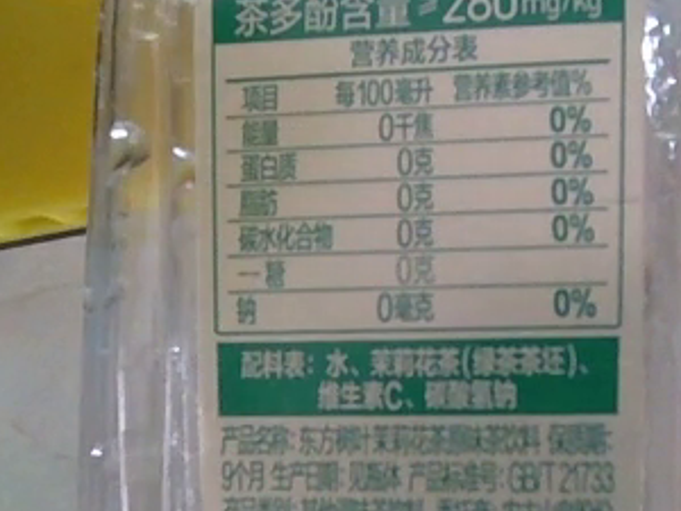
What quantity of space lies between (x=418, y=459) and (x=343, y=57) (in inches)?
1.10

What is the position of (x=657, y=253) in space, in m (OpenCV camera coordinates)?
(0.021, 0.000, 0.058)

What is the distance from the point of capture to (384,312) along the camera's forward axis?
0.06 metres

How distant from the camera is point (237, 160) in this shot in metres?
0.06

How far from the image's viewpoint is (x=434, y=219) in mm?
60

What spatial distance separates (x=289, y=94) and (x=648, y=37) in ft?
0.08

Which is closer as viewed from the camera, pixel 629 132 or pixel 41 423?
pixel 629 132

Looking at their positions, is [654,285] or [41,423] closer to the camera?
[654,285]

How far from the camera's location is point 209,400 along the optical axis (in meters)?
0.06

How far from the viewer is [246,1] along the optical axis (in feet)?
0.21

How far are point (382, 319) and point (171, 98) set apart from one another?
23mm

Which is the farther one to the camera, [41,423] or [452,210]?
[41,423]

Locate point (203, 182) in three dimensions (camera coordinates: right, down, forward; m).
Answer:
(-0.010, -0.005, 0.065)

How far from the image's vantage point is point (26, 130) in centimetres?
13.2

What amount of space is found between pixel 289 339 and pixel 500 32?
0.03 metres

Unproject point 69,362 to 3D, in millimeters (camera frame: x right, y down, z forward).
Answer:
(-125, 50, 425)

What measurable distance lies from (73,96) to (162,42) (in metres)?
0.07

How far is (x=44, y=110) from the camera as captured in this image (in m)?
0.13

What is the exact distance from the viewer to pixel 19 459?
1.312ft

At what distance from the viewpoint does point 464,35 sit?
0.06m
